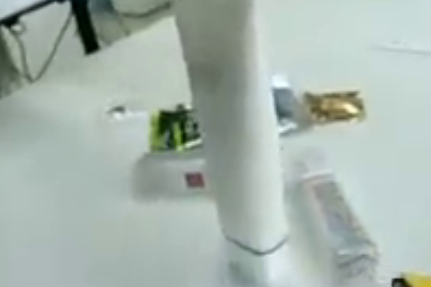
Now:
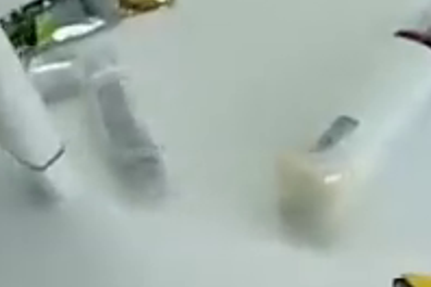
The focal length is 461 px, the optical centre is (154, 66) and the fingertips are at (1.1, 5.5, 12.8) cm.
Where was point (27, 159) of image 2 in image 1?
[248, 243]
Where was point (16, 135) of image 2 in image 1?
[252, 218]
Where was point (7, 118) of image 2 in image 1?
[249, 200]
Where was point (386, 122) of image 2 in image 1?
out of view
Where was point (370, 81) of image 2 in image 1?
out of view
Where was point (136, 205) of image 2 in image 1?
out of view
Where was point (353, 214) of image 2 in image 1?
out of view
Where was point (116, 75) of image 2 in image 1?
[330, 175]
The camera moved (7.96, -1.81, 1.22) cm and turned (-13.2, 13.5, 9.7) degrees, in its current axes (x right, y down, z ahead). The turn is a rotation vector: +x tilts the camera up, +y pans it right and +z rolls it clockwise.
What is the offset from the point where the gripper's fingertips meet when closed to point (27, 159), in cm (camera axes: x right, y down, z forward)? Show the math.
Same point in image 1: (248, 243)
Lens distortion: too large to triangulate
Depth by eye ~ 25.5 cm
Right of the camera ~ -7.3 cm
Down from the camera ~ 5.4 cm
Offset = (right, down, depth) - fingertips = (-7.3, 5.4, 25.5) - (1.1, 5.5, 12.8) = (-8.4, -0.1, 12.7) cm
Would the fingertips close on that exact spot? no
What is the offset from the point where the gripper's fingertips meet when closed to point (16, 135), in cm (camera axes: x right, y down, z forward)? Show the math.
Same point in image 1: (252, 218)
Lens distortion: too large to triangulate
Depth by eye ~ 24.5 cm
Right of the camera ~ -7.6 cm
Down from the camera ~ 3.9 cm
Offset = (right, down, depth) - fingertips = (-7.6, 3.9, 24.5) - (1.1, 5.5, 12.8) = (-8.7, -1.6, 11.7) cm
Would the fingertips close on that exact spot? no
